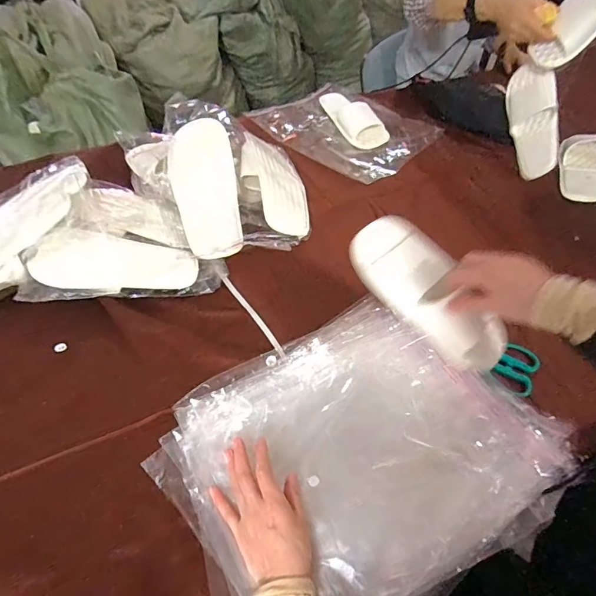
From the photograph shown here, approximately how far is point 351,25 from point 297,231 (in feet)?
6.241

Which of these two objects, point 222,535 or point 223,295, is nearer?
point 222,535

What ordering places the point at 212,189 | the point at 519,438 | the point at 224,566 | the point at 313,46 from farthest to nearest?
the point at 313,46 > the point at 212,189 > the point at 519,438 > the point at 224,566

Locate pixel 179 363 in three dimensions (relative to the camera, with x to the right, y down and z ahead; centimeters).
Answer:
(-17.4, 10.2, 62.3)

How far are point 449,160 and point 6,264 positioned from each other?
0.873 m

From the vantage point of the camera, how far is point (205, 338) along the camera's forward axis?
2.110 ft

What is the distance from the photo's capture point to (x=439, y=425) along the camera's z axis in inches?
19.87

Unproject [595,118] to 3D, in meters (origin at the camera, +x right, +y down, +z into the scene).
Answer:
(0.986, -0.588, 1.279)

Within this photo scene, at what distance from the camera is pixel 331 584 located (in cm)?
41.0

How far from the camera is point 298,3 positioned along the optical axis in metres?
2.053

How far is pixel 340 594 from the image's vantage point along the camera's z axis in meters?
0.405

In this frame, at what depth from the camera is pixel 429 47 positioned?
4.110 feet

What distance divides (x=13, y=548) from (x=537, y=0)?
1163mm

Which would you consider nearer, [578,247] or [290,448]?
[290,448]

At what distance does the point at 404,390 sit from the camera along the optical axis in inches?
21.15

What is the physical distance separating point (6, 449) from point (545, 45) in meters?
1.110

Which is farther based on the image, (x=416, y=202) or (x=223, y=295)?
(x=416, y=202)

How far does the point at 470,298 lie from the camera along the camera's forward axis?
45.0 cm

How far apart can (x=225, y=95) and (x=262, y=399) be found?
1877mm

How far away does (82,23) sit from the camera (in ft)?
5.470

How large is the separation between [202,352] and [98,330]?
15.8cm

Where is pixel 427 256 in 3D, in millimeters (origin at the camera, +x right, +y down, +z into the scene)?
(173, -53, 523)

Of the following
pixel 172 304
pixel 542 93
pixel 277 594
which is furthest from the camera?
pixel 542 93
